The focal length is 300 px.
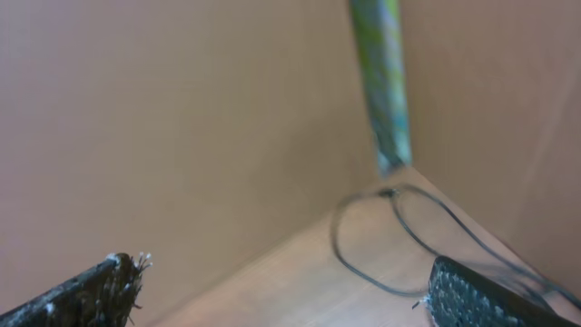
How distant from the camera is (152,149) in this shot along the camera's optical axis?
1.231 feet

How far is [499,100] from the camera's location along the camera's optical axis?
0.316 m

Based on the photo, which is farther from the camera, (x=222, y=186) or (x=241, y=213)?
(x=241, y=213)

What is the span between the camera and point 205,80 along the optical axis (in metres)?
0.351

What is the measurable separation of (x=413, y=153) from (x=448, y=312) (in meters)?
0.531

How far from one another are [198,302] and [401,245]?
0.408 metres

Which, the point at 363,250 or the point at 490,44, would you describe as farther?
the point at 363,250

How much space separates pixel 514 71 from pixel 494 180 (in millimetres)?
178

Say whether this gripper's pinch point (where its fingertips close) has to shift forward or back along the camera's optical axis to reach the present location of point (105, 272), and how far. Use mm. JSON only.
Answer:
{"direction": "back", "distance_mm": 17}

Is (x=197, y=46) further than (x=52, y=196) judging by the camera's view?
No

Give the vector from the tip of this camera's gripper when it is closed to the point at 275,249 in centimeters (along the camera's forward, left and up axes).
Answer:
(50.6, 2.5, -14.3)

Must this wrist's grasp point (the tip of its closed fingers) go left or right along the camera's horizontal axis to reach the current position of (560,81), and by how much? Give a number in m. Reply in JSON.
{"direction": "right", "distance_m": 0.232}

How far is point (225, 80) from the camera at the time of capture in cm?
36.1

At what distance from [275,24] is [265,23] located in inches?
0.50

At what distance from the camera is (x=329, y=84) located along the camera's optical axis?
42.8cm

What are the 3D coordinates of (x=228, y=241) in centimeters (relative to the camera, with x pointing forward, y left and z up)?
(53.7, 10.9, -14.5)

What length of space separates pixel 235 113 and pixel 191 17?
4.94 inches

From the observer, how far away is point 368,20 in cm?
40.6

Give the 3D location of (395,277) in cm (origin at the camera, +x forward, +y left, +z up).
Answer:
(48.6, -17.9, -19.2)

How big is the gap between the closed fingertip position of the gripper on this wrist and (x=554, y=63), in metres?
0.293

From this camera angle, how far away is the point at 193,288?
57.4 centimetres

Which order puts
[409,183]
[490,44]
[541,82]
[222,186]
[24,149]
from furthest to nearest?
[409,183] → [222,186] → [24,149] → [490,44] → [541,82]

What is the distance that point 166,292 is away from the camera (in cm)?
54.8

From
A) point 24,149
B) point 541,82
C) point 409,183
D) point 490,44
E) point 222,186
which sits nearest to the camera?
point 541,82

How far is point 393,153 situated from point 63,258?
0.589m

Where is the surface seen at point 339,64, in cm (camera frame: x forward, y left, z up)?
(41.4, -7.3, 13.8)

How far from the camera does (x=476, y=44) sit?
30.2cm
